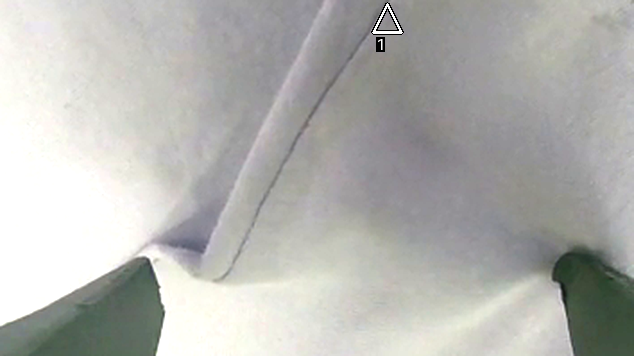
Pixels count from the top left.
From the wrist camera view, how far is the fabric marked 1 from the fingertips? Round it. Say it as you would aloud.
five centimetres
